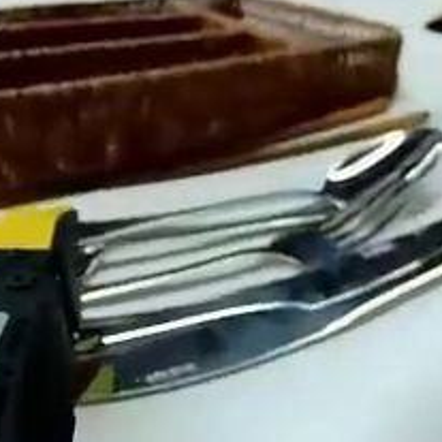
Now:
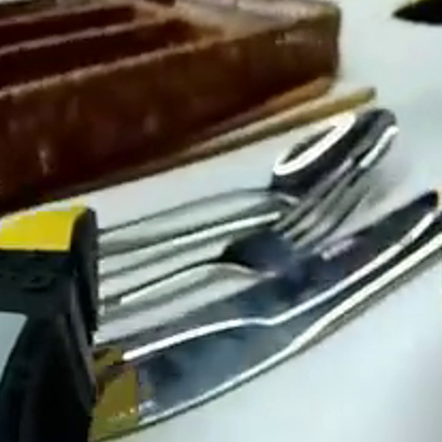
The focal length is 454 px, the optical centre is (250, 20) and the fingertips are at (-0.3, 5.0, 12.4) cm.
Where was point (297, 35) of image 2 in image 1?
[359, 55]
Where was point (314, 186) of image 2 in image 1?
[362, 193]
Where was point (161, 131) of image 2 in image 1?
[224, 133]
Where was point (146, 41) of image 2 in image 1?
[212, 50]
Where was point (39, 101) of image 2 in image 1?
[115, 94]
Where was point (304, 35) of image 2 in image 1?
[365, 56]
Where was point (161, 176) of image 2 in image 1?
[221, 173]
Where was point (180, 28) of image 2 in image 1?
[247, 41]
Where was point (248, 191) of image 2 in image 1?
[301, 192]
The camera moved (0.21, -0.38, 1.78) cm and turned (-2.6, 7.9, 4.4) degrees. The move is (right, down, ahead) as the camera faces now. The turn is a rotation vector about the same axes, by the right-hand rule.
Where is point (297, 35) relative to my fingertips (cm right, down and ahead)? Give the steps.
Same point in image 1: (359, 55)
Lens distortion: small
Corrected for the turn = (359, 55) rotated by (2.6, -7.9, -4.4) degrees = (296, 28)
Disparity in y = 28 − 35 = -7 px, too small to triangulate
Depth ≈ 29.6 cm
Right of the camera = (x − centre x) × depth ÷ focal length = (297 − 250) × 29.6 ÷ 454 = 3.1 cm
Down from the camera = (y − centre y) × depth ÷ focal length = (35 − 20) × 29.6 ÷ 454 = 1.0 cm
Offset = (right, down, depth) − fingertips = (3.1, 1.0, 29.6) − (-0.3, 5.0, 12.4) = (3.4, -4.0, 17.2) cm
Between the fingers? no
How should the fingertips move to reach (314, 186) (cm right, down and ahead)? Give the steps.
Same point in image 1: (362, 193)
Lens distortion: too large to triangulate
Depth ≈ 17.5 cm
Right of the camera ≈ 2.6 cm
Down from the camera ≈ 6.8 cm
Offset = (right, down, depth) − fingertips = (2.6, 6.8, 17.5) − (-0.3, 5.0, 12.4) = (2.9, 1.8, 5.1) cm
Between the fingers? no
